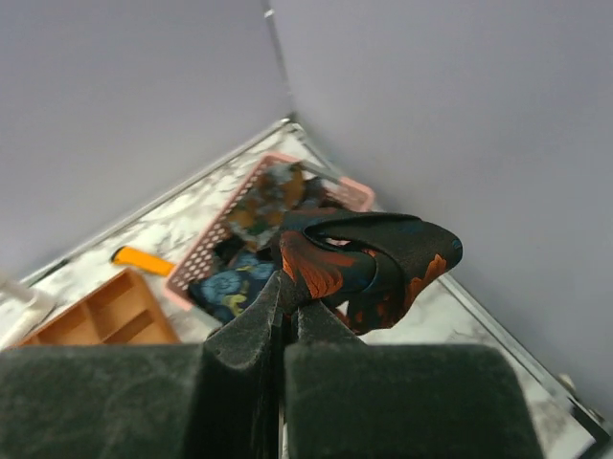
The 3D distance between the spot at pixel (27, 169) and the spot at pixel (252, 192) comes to 0.353 m.
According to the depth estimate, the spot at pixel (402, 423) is 0.029 m from the camera.
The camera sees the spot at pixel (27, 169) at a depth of 0.580 m.
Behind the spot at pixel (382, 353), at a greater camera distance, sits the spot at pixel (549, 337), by 0.451 m.
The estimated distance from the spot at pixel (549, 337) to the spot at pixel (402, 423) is 0.561 m.
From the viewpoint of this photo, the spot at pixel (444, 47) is 0.353 m away.
